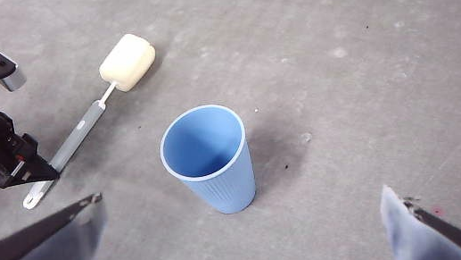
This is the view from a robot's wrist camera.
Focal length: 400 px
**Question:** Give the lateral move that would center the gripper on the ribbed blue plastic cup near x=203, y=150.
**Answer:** Left by 47 millimeters

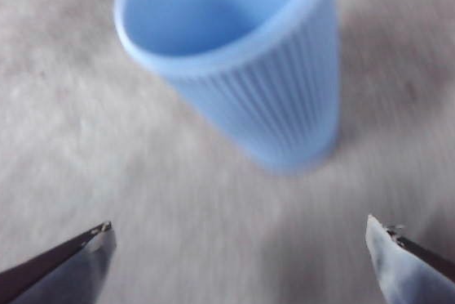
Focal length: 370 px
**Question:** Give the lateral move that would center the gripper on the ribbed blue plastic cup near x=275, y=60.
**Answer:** Right by 10 millimeters

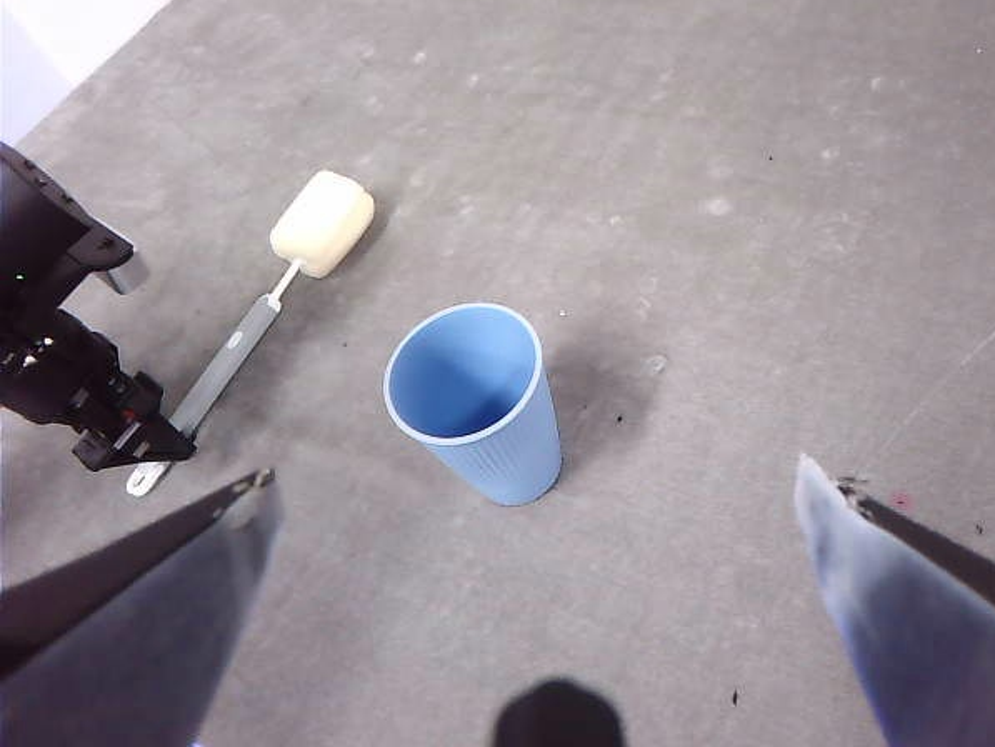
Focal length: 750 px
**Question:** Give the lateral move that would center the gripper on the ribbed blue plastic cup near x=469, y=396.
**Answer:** Left by 44 millimeters

